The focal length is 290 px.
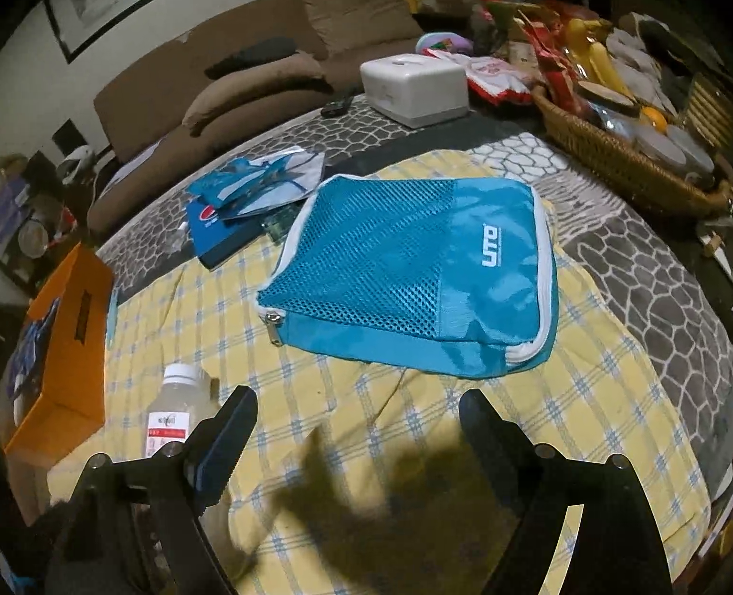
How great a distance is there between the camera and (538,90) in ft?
0.97

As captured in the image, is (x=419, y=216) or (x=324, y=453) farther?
(x=419, y=216)

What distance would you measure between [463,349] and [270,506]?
16.4cm

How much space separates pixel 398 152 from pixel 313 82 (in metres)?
0.75

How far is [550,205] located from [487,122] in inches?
9.60

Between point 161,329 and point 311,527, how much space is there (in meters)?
0.25

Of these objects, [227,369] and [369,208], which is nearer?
[227,369]

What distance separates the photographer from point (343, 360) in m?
0.20

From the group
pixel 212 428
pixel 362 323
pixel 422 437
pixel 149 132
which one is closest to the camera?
pixel 212 428

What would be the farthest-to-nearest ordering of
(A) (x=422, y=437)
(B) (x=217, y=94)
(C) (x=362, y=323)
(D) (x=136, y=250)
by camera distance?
(B) (x=217, y=94)
(D) (x=136, y=250)
(C) (x=362, y=323)
(A) (x=422, y=437)

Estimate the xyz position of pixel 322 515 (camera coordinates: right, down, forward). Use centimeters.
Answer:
(-2.7, 13.4, 14.4)

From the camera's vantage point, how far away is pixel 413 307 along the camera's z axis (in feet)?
0.64

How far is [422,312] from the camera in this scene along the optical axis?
19.2 centimetres

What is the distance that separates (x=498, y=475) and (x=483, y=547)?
0.11 m

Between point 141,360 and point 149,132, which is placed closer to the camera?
point 141,360

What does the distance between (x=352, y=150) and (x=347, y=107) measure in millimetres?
189

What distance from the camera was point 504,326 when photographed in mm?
161

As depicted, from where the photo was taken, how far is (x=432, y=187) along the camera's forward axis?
0.807ft

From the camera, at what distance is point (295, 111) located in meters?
0.85

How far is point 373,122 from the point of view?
431mm

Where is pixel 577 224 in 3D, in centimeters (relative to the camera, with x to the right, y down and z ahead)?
(20.9, -7.5, 23.0)

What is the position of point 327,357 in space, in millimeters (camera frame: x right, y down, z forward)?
(-28, 43, 208)

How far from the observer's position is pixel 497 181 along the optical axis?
226 millimetres
